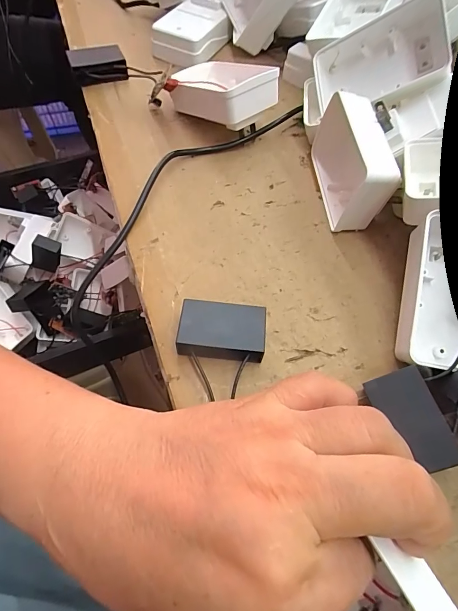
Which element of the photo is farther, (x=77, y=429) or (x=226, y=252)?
(x=226, y=252)

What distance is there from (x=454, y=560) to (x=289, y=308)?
148 millimetres

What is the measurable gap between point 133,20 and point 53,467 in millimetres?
489

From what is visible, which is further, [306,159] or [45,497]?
[306,159]

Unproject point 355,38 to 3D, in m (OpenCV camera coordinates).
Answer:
(0.096, -0.202, 0.269)

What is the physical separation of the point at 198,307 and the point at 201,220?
0.084m

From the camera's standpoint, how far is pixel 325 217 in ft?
0.876

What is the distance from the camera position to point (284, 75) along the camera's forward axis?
13.86 inches

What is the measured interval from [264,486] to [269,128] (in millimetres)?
282

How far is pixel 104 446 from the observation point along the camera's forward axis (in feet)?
0.420

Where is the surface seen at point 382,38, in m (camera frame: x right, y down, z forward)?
(0.114, -0.198, 0.263)

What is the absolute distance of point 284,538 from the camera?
97mm

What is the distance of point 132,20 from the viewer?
41.8 centimetres

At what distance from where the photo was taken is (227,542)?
98mm

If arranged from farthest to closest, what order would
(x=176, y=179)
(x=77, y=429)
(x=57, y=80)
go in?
(x=57, y=80)
(x=176, y=179)
(x=77, y=429)

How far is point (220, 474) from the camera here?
4.34 inches

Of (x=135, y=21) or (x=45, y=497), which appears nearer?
(x=45, y=497)

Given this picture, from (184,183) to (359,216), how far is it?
135mm

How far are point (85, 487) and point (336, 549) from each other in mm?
82

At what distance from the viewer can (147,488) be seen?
0.114m

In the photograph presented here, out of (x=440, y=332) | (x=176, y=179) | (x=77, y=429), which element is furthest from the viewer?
(x=176, y=179)

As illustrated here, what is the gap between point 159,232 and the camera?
253 mm

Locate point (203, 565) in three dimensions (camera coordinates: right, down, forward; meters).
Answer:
(-0.007, 0.071, 0.098)
